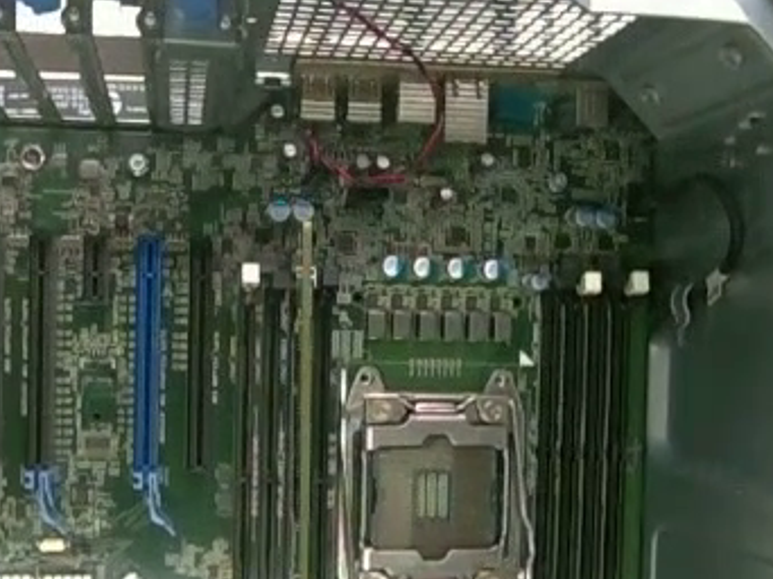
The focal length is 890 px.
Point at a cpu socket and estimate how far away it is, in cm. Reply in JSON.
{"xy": [432, 521], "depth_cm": 36.1}
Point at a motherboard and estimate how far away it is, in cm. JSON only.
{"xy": [202, 394], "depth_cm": 34.9}
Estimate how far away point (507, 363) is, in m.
0.365
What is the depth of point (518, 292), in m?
0.364
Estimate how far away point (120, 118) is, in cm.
33.3
